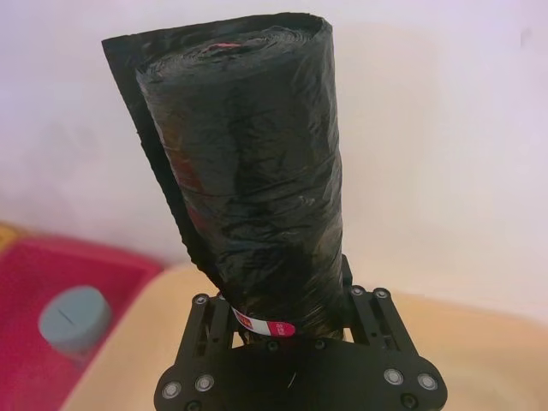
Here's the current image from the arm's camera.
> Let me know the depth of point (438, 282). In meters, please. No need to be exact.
Its depth is about 0.26 m.
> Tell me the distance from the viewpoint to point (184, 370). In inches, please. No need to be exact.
Maybe 4 in.
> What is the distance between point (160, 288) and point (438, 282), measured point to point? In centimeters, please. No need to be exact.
That's roughly 24 cm.
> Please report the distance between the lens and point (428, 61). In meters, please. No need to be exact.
Point (428, 61) sits about 0.16 m away.
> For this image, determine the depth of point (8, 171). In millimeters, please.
Its depth is about 327 mm.
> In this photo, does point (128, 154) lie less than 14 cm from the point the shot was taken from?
No.
